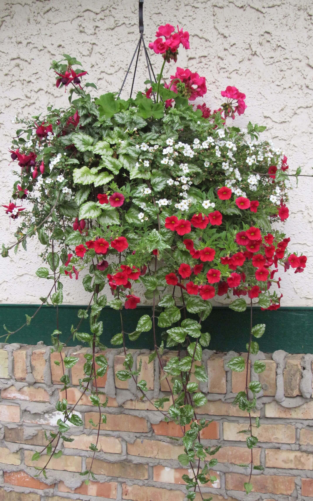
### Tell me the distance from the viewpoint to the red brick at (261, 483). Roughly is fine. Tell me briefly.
That's 125 centimetres.

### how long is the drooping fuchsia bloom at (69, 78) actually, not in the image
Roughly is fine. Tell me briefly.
I make the drooping fuchsia bloom at (69, 78) about 8 centimetres.

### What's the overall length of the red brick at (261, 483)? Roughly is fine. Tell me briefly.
Roughly 20 centimetres at its longest.

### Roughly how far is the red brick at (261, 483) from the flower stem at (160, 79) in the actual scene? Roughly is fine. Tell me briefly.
Roughly 118 centimetres in a straight line.

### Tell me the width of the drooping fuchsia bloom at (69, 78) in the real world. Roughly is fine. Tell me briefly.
5 centimetres

